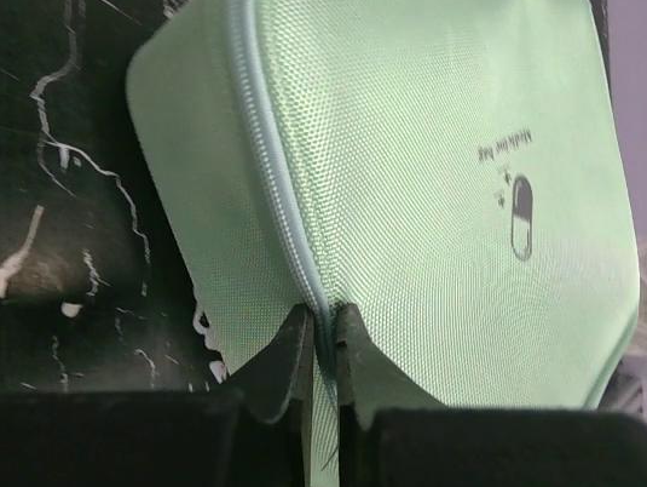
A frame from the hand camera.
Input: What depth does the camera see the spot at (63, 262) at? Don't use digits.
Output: Seven inches.
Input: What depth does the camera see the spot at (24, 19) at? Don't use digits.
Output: Seven inches.
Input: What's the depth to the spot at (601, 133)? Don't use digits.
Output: Ten inches.
